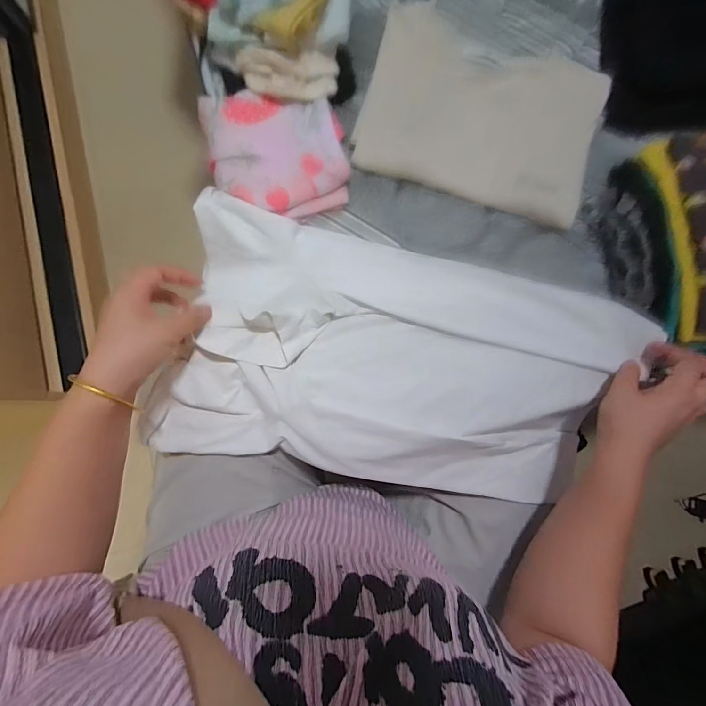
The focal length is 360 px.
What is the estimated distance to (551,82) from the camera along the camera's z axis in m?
0.483

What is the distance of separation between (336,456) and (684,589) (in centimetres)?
106.3

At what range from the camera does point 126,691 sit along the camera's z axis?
6.96 inches

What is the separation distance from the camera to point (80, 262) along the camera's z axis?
2.763 ft

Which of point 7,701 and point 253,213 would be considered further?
point 253,213

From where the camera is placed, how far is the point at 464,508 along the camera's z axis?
467mm

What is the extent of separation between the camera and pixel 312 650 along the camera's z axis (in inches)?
8.47

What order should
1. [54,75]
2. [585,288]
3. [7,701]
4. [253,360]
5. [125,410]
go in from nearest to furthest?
[7,701]
[125,410]
[253,360]
[585,288]
[54,75]

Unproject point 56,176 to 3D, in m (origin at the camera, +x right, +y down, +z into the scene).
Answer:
(-0.687, -0.409, 0.854)

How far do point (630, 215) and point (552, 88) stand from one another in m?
0.201

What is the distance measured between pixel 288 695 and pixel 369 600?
89 millimetres

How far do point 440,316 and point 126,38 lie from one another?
4.947 feet

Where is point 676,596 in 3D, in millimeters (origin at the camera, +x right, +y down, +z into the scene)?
(791, 595, 855)

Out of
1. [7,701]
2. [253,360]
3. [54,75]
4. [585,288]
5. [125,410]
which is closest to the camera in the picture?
[7,701]

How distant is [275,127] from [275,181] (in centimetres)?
6.3

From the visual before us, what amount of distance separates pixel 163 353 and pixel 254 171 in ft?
0.780

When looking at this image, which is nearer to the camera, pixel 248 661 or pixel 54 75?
pixel 248 661

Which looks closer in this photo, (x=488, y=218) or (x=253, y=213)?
(x=253, y=213)

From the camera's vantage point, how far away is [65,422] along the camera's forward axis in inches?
12.17

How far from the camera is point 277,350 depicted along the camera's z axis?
1.368ft

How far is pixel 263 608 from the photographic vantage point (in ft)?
0.773

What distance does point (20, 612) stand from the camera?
27.4cm

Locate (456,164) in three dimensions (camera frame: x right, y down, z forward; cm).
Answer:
(13.6, -24.7, 47.4)
